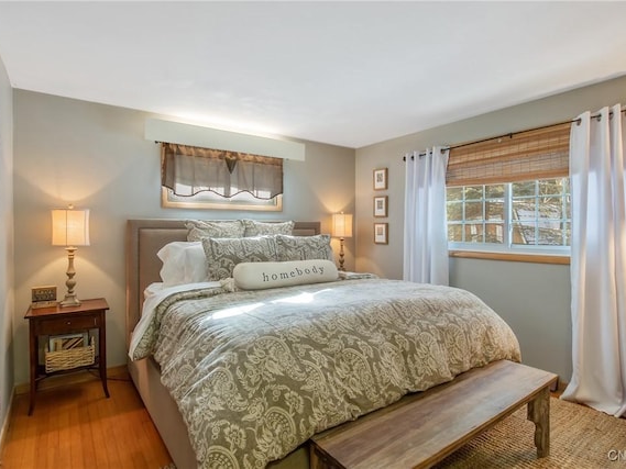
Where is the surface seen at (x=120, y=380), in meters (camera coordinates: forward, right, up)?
(2.74, -1.58, -1.20)

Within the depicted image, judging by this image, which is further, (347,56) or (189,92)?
(189,92)

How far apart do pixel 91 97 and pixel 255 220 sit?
175 centimetres

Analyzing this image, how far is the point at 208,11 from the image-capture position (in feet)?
5.36

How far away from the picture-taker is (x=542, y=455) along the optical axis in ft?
6.12

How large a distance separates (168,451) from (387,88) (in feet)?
8.88

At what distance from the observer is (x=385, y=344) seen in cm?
161

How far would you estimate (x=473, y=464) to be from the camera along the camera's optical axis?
71.6 inches

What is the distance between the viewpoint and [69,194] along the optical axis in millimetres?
2635

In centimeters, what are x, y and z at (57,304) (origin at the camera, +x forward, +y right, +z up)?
(244, -188, -52)

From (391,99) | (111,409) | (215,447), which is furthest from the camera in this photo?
(391,99)

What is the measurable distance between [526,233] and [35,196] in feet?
13.0

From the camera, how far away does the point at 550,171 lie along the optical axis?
2759 mm

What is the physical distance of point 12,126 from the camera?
93.5 inches

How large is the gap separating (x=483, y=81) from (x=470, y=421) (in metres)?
2.21

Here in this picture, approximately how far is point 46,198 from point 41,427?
1597 mm

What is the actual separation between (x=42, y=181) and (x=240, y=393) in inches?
96.1

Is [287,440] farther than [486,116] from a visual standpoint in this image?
No

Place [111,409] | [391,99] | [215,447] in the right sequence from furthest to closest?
[391,99], [111,409], [215,447]

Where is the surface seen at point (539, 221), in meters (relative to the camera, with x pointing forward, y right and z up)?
(2.94, 1.89, 0.11)

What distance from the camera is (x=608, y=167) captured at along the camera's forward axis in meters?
2.41

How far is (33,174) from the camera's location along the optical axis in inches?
98.2

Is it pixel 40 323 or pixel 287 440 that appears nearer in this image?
pixel 287 440
